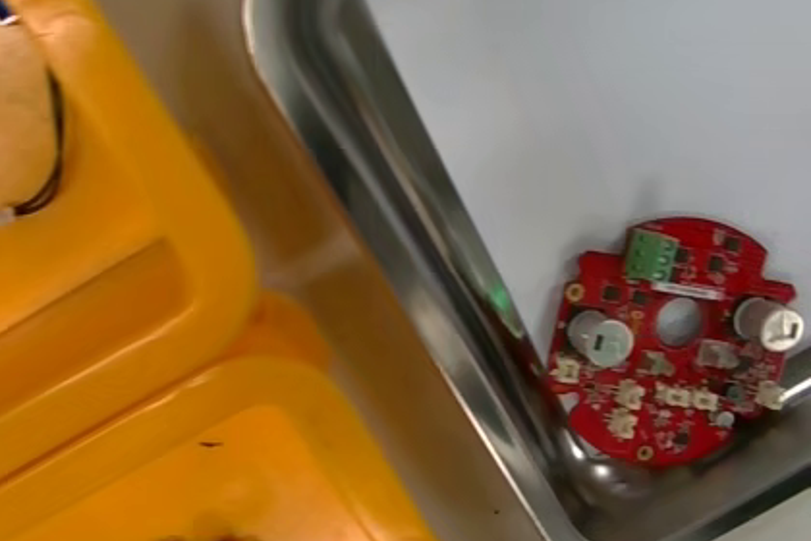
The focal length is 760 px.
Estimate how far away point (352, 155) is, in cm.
22.4
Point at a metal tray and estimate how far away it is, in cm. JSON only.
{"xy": [307, 26], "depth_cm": 21.8}
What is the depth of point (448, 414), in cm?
28.2
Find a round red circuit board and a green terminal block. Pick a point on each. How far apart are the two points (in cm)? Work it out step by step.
Round red circuit board: pixel (667, 395), depth ~ 26.9 cm
Green terminal block: pixel (645, 254), depth ~ 25.4 cm
Offset across the image ~ 5.2 cm
Depth offset = 26.9 - 25.4 = 1.5 cm
Distance = sqrt(offset across the image**2 + depth offset**2) = sqrt(5.2**2 + 1.5**2) = 5.4 cm
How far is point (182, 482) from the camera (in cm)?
27.7
